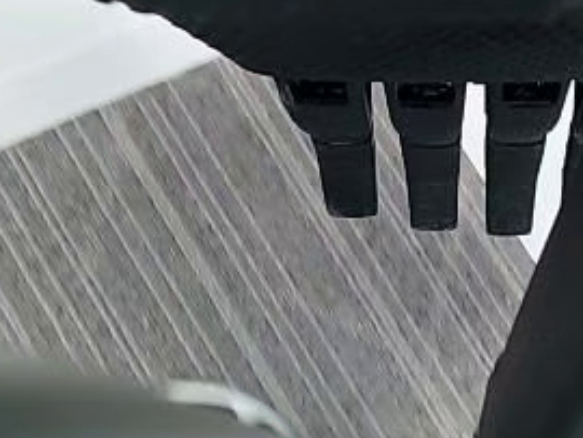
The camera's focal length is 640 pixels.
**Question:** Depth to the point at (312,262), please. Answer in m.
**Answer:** 0.644 metres from the camera.

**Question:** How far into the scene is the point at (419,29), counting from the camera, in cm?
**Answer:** Maybe 7.0 centimetres.

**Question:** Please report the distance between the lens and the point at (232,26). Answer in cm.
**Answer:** Estimated at 7.3 centimetres.

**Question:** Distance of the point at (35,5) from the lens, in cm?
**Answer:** Maybe 54.0 centimetres.

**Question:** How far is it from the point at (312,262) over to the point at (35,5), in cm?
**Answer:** Approximately 29.0 centimetres.

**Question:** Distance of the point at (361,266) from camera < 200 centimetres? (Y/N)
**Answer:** Y

